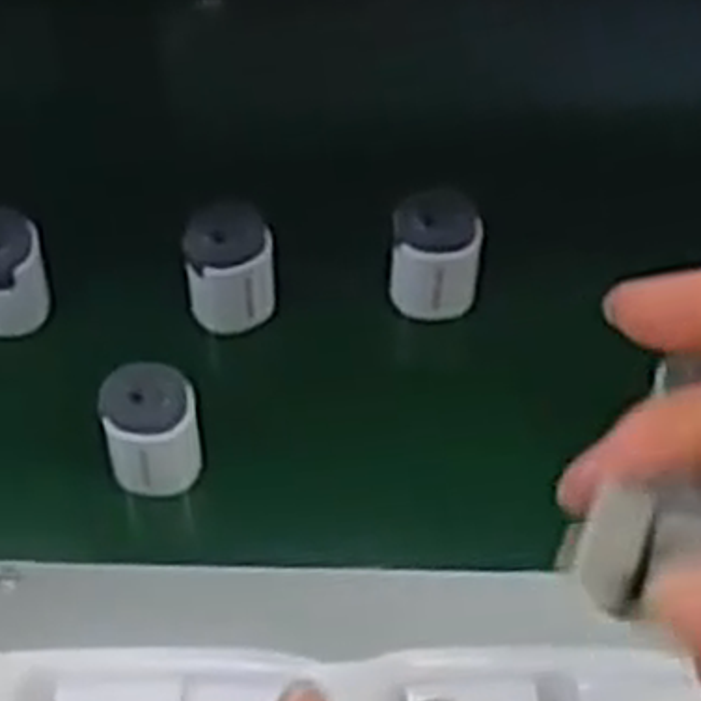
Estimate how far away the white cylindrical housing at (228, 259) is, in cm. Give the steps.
Endpoints: (228, 200), (228, 335)
Real size ≈ 4.9 cm
Size in pixels = 335 − 200 = 135 px
Focal length ≈ 1470 px
Distance from the camera = focal length × real size / size in pixels = 1470 × 4.9 / 135 = 53.4 cm
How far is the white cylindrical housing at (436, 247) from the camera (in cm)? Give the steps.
Endpoints: (436, 188), (436, 322)
Real size ≈ 4.8 cm
Size in pixels = 322 − 188 = 134 px
Distance from the camera = focal length × real size / size in pixels = 1470 × 4.8 / 134 = 52.7 cm
